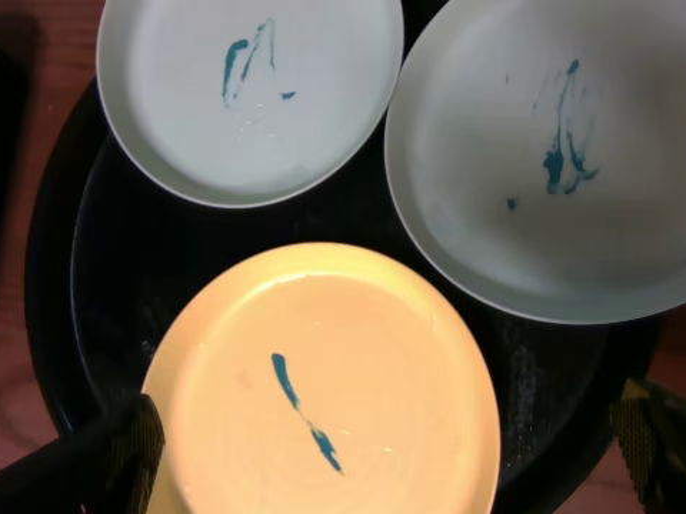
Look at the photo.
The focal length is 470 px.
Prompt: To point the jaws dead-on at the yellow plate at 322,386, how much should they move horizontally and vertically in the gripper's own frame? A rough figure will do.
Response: left 3 cm; down 9 cm

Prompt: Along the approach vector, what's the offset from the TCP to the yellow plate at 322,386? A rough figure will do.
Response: 12 cm

